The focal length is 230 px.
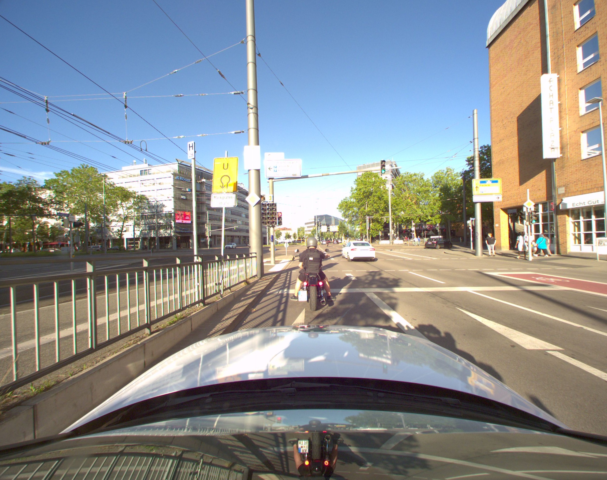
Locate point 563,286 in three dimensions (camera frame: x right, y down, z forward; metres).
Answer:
(7.91, 1.44, 7.03)

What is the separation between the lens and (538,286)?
6964mm

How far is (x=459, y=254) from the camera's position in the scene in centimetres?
1967

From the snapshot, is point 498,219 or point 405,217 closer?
point 498,219

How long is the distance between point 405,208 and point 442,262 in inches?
1903

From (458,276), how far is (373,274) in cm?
322

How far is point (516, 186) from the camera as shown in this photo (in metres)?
19.2

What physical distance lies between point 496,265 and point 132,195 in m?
67.2

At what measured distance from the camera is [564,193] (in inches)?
612

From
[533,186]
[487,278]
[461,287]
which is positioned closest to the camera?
[461,287]

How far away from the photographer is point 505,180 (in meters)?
20.2

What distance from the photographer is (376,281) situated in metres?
8.17

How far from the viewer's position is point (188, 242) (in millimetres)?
74432

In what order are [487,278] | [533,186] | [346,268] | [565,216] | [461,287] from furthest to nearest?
1. [533,186]
2. [565,216]
3. [346,268]
4. [487,278]
5. [461,287]

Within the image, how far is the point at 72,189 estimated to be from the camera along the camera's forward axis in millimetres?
48138

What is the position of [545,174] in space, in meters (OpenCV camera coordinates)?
(17.62, -4.69, 16.85)

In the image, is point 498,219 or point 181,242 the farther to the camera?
point 181,242

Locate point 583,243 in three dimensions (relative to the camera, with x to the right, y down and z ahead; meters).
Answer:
(17.87, 0.32, 14.72)

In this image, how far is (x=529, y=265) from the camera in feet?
39.4

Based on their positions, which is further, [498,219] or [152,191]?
[152,191]

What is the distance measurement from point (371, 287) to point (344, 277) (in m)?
2.06

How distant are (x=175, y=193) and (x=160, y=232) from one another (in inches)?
470

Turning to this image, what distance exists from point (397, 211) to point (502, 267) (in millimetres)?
51102
